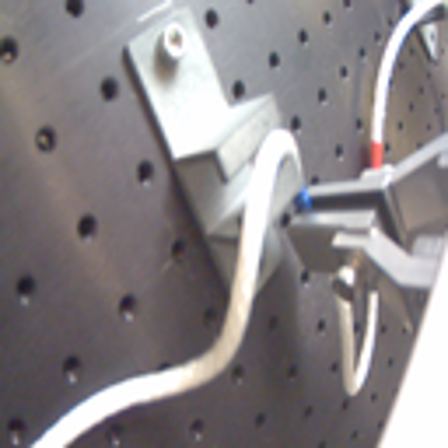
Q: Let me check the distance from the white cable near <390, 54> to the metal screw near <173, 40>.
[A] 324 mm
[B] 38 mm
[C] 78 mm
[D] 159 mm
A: D
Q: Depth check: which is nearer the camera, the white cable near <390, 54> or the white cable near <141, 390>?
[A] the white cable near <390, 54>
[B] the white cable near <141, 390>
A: B
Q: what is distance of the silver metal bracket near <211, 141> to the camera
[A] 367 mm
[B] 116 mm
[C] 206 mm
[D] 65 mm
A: B
